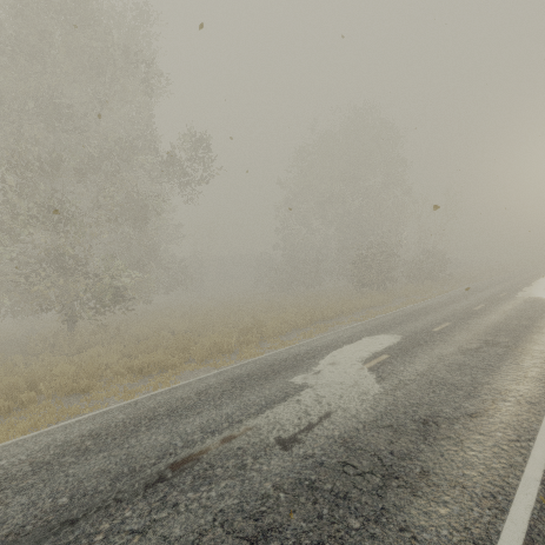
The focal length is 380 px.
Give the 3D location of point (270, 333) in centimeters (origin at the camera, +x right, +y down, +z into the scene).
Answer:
(-10, 246, 1481)

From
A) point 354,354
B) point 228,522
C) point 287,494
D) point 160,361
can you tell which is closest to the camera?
point 228,522

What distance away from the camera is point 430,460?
458cm

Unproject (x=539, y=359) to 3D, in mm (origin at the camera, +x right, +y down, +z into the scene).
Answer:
(6072, 1997, 8430)

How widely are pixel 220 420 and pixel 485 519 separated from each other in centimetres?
406

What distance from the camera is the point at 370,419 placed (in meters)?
5.84

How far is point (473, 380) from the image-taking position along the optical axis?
7.31m

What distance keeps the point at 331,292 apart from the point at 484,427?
28493 mm

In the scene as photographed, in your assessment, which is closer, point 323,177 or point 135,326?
point 135,326

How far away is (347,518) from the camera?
143 inches

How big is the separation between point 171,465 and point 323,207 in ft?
112

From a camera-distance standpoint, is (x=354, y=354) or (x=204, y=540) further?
(x=354, y=354)

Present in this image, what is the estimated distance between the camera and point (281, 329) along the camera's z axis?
15462 millimetres

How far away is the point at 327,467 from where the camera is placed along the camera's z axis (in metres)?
4.56

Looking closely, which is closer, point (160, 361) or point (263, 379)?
point (263, 379)

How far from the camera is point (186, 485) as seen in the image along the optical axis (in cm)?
440

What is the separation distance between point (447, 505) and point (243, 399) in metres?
4.26

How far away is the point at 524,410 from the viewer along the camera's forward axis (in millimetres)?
5891

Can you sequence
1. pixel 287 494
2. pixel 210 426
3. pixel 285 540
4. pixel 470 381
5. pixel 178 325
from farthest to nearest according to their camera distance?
1. pixel 178 325
2. pixel 470 381
3. pixel 210 426
4. pixel 287 494
5. pixel 285 540

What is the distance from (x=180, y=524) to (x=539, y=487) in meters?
3.89

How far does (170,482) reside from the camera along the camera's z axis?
14.8ft
